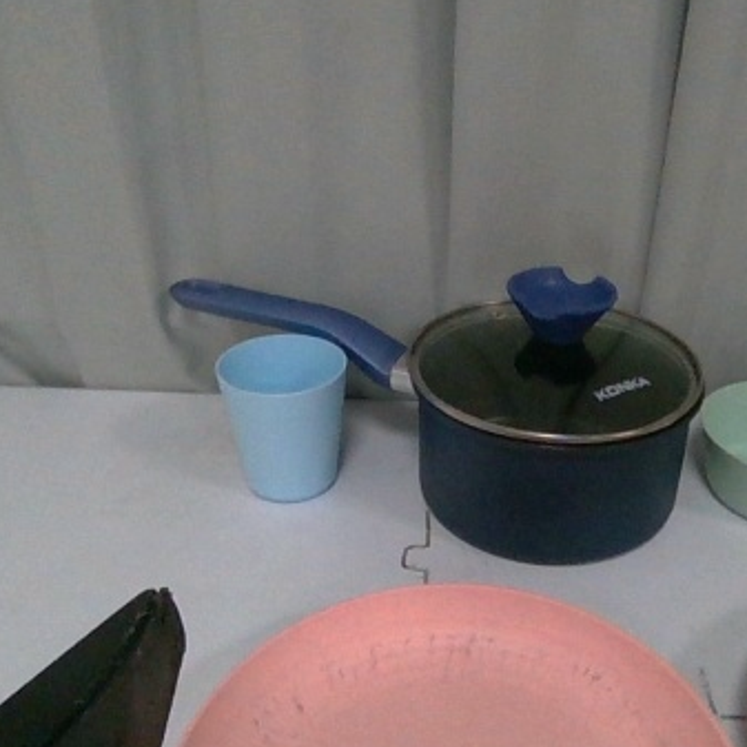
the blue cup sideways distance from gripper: 0.092 m to the left.
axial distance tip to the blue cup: 0.370 m.
